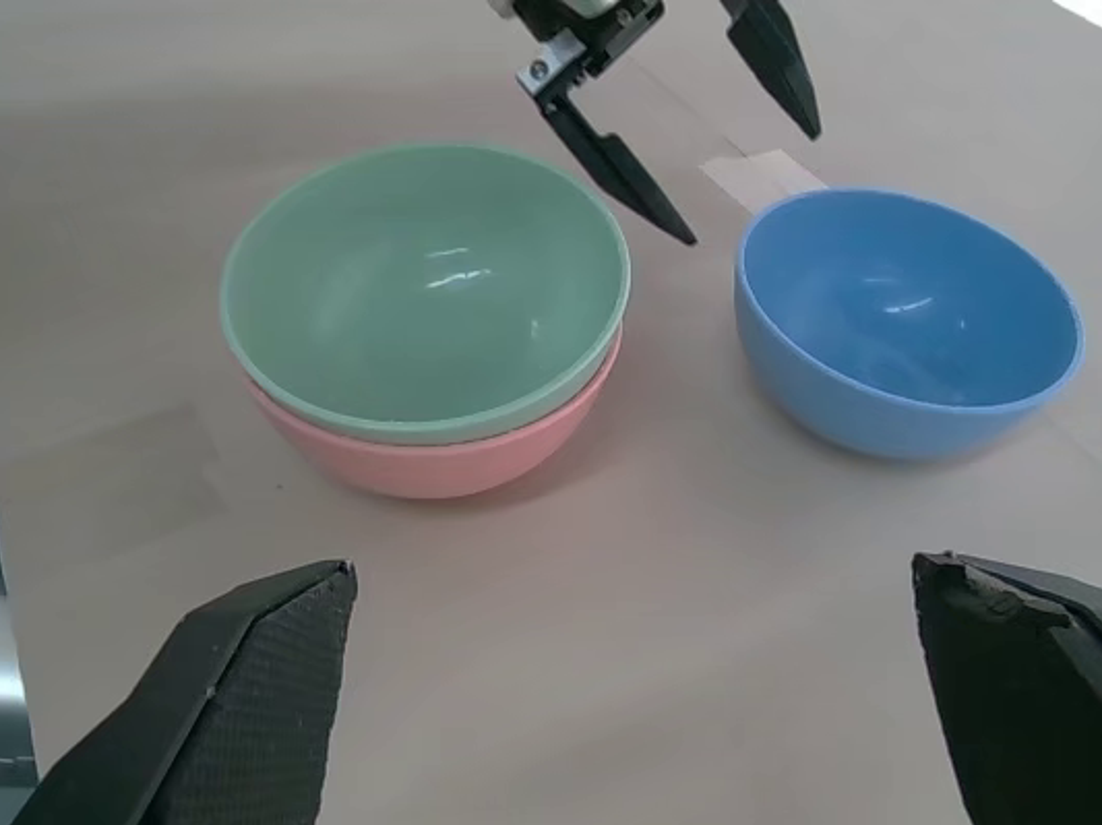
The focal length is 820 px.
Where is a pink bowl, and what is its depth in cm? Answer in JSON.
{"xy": [474, 466], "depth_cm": 25.8}
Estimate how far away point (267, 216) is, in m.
0.28
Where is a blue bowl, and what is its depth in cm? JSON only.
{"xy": [906, 331], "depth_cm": 36.7}
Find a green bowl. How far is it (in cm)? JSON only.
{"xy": [429, 294], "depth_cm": 32.9}
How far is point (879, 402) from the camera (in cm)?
27.0
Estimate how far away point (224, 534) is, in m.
0.28
